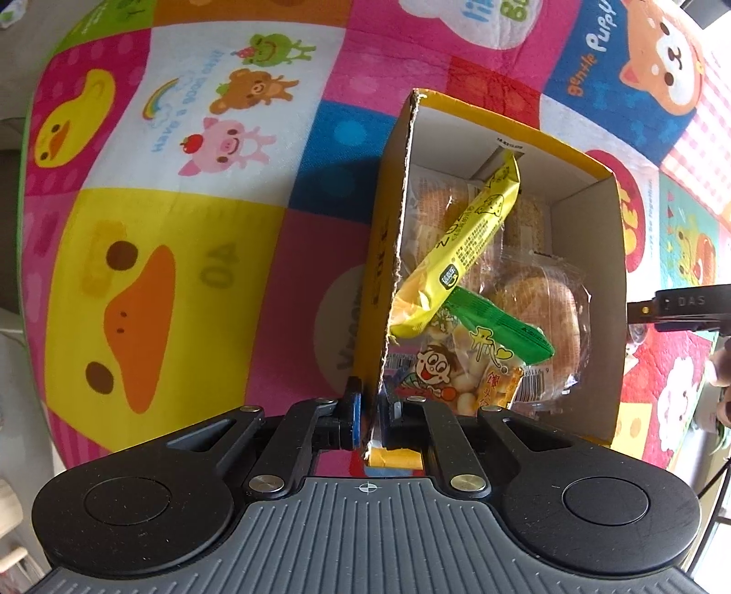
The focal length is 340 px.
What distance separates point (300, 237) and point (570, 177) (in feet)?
0.63

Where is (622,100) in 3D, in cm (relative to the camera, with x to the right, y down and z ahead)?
(26.7, -21.0, 24.0)

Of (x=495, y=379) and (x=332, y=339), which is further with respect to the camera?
(x=332, y=339)

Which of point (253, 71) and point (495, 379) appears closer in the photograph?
point (495, 379)

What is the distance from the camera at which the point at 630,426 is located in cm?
25.4

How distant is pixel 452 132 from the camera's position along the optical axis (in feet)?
0.61

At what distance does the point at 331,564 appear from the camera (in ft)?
0.13

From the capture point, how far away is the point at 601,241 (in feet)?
0.64

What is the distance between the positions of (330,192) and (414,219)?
0.06 metres

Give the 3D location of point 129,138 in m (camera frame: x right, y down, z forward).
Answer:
(-0.205, -0.137, 0.214)

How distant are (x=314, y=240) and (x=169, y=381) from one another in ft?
0.43

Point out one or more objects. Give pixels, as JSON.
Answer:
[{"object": "yellow cardboard snack box", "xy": [393, 255]}]

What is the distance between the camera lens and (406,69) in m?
0.25

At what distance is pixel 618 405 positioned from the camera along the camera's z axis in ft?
0.54

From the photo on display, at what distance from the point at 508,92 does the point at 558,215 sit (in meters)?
0.14

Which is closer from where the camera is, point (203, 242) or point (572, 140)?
point (203, 242)

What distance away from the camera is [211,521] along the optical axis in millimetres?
46

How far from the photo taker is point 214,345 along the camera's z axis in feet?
0.65
